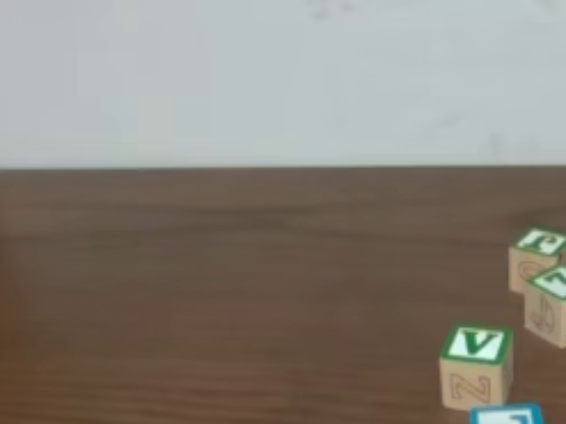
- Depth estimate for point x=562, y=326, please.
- 36.6 centimetres
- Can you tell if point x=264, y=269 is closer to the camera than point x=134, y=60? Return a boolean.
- true
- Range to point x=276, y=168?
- 66.7 centimetres
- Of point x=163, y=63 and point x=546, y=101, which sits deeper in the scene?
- point x=163, y=63
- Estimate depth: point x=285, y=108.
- 64.4 centimetres
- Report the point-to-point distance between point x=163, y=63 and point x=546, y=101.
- 31.5 centimetres
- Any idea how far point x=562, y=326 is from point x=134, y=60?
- 44.0 centimetres
